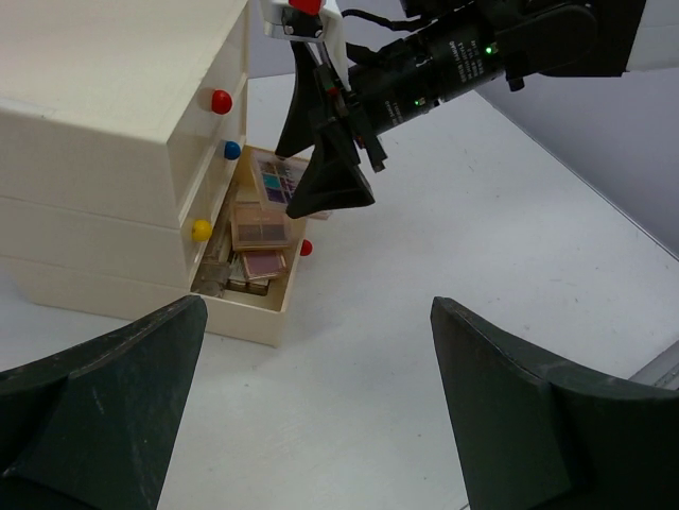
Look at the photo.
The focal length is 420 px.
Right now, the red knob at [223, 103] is 0.255m from the gripper tips.
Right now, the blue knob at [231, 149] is 0.320m from the gripper tips.
